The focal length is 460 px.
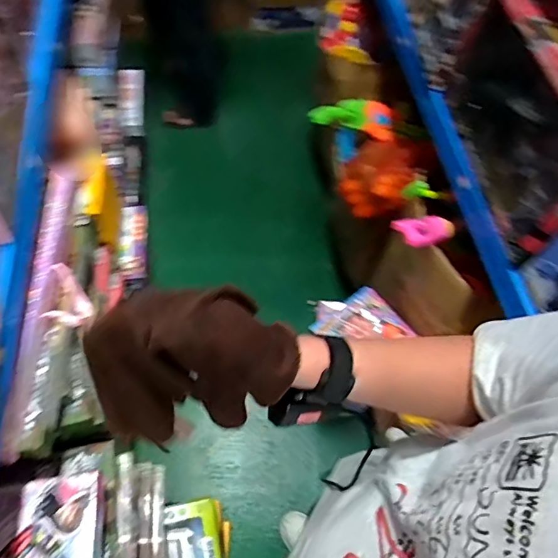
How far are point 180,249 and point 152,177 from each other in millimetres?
317

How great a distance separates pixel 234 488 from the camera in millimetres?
1452

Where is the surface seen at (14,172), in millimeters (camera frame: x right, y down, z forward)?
(-447, -181, 781)

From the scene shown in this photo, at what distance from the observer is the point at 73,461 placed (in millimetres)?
890

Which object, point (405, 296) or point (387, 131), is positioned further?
point (387, 131)

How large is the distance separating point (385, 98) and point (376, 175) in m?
0.414

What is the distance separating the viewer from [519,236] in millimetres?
794

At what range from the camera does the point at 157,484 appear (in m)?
1.030

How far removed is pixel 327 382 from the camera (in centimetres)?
42.1

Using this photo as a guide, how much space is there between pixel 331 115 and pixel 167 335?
118.9cm

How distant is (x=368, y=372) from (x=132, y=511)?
0.729 meters

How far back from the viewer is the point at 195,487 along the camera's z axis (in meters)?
1.468

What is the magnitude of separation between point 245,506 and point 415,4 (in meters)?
1.427

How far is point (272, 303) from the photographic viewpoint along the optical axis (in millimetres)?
1893

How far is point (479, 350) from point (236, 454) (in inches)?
47.79

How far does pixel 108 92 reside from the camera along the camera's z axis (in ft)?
4.636

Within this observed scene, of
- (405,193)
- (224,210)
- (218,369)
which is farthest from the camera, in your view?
(224,210)

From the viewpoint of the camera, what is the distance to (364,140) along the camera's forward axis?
1.486 meters

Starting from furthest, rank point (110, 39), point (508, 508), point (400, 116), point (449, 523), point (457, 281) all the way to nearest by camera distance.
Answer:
1. point (400, 116)
2. point (110, 39)
3. point (457, 281)
4. point (449, 523)
5. point (508, 508)

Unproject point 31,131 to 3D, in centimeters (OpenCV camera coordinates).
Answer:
(-48.7, -29.0, 90.8)

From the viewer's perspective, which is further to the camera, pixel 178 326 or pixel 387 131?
pixel 387 131

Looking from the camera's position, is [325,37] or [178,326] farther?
[325,37]

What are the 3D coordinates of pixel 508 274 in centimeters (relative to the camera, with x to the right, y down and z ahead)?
(41.3, -0.8, 83.1)
